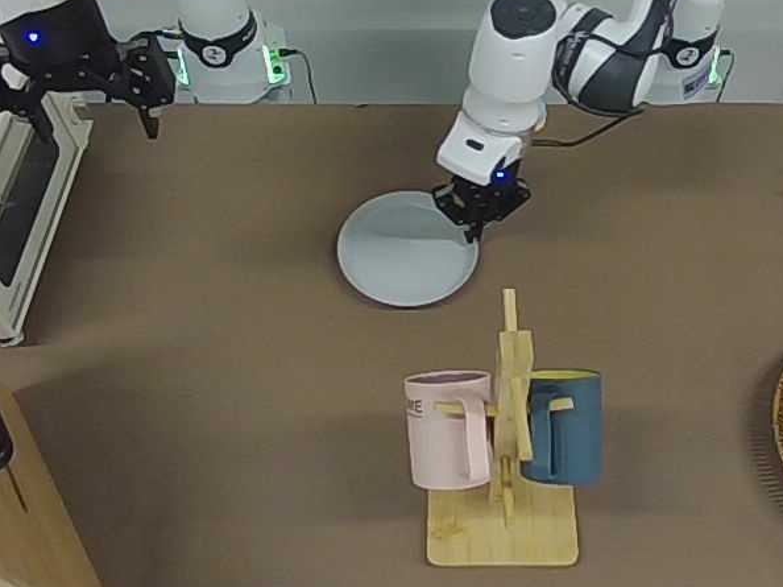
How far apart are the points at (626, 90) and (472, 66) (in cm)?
16.9
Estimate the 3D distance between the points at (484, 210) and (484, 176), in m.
0.15
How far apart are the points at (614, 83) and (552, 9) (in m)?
0.10
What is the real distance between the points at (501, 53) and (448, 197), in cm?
24.0
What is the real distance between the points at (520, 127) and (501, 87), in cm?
6.3
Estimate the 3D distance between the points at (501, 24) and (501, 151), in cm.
14.4
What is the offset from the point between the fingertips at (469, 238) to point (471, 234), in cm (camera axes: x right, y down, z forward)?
0.2, -0.5, -2.5
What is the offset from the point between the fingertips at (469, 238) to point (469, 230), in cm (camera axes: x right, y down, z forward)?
0.0, -1.0, -2.6
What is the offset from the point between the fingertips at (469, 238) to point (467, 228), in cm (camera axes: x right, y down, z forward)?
-0.4, -1.2, -2.7
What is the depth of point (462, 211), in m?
1.05
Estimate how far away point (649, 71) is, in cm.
88.4
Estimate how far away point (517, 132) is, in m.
0.90
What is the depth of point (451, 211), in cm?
102.5
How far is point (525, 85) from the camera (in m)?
0.85
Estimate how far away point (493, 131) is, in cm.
89.7
